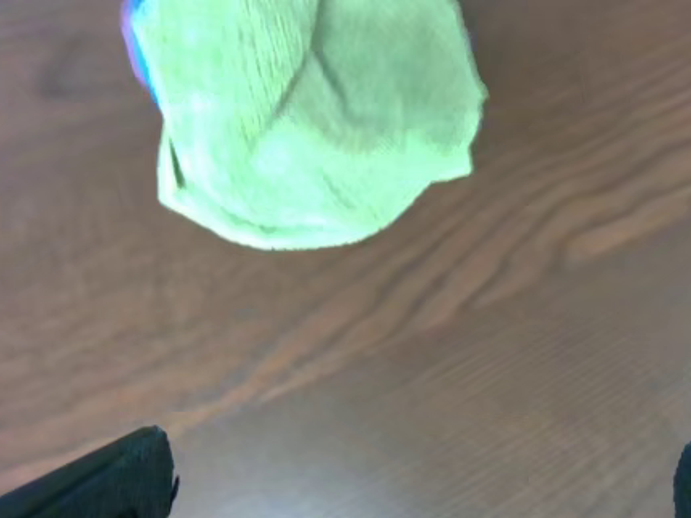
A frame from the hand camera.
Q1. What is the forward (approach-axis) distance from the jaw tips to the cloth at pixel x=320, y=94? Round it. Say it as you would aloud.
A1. Twenty-three centimetres.

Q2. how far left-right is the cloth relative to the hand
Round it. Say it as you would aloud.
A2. Left: six centimetres.

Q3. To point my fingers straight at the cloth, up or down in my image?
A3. Up.

